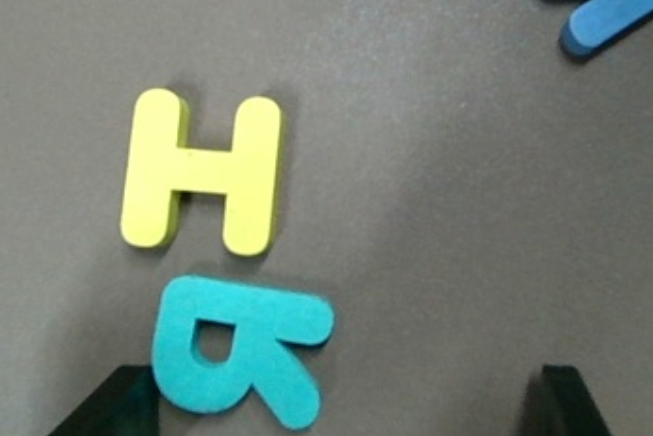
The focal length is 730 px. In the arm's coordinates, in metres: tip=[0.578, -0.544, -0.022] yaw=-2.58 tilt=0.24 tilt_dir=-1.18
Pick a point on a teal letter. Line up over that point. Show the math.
Teal letter: pixel (236, 348)
Going straight down, the gripper lands at: (348, 407)
Error right in the picture ≈ -0.021 m
Error up in the picture ≈ 0.017 m
Picture right, in the arm's axes = (cos(yaw), sin(yaw)) = (cos(-2.58), sin(-2.58)) = (-0.846, -0.533)
Picture up, in the arm's axes = (-sin(yaw), cos(yaw)) = (0.533, -0.846)
Move = error right * picture right + error up * picture up = -0.021 * (-0.846, -0.533) + 0.017 * (0.533, -0.846) = (0.027, -0.003) m
Goal = tip + move = (0.578, -0.544) + (0.027, -0.003) = (0.605, -0.547) m
Distance to move = sqrt(0.027^2 + (-0.003)^2) = 0.027 m
Already lined up (within 0.02 m)? 0.027 >= 0.02, so no
